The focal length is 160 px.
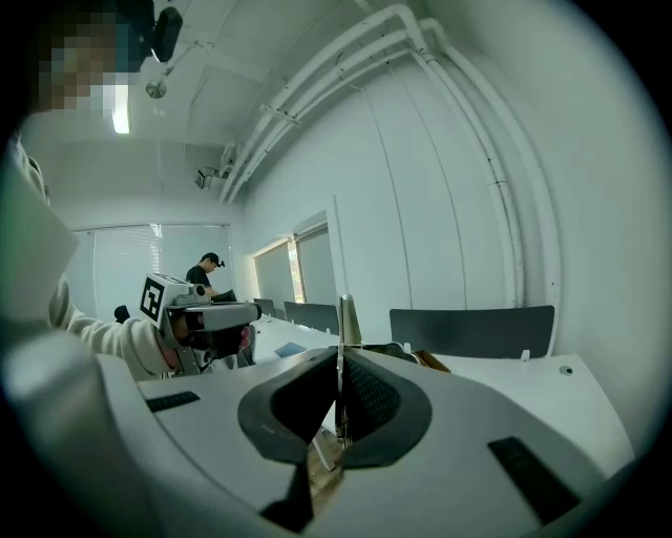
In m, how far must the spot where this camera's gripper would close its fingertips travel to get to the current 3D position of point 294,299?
1.900

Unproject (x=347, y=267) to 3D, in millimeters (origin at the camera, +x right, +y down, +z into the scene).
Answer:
(75, -19, 1171)

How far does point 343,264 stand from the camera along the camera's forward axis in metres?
1.182

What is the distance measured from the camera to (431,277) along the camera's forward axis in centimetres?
79.7

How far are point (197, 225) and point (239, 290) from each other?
136.4 centimetres

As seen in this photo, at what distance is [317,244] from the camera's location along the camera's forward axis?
1.604m

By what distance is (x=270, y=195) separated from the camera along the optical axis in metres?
1.880

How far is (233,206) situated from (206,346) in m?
3.157

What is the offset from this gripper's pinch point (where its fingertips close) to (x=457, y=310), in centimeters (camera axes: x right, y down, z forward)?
(55.6, 13.2, 50.5)

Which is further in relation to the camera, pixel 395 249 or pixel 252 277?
pixel 252 277

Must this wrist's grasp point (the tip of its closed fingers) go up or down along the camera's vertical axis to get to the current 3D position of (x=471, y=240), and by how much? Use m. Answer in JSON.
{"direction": "up", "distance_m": 0.201}

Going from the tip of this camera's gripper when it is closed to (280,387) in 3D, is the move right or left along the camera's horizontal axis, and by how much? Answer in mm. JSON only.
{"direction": "left", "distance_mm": 19}

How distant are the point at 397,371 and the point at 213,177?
10.569 ft

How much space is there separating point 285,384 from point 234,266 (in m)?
3.037

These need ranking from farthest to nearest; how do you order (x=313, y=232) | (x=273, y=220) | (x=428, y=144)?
(x=273, y=220) > (x=313, y=232) > (x=428, y=144)

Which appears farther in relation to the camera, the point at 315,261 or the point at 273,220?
the point at 273,220

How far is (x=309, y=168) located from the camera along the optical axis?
135.4 cm

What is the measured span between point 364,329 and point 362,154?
4.152ft

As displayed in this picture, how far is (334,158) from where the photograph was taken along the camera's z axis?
1151mm

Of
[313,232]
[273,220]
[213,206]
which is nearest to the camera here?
[313,232]

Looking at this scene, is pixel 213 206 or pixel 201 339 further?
pixel 213 206

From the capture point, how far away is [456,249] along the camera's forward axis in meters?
0.699

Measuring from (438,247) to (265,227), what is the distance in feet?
6.676

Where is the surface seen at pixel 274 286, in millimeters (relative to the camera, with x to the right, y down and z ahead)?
(-919, 242, 2240)

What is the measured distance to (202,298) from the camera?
0.218 meters

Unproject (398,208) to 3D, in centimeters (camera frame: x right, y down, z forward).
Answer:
(36.8, -36.7, 87.8)

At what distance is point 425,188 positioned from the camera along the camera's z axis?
2.494 ft
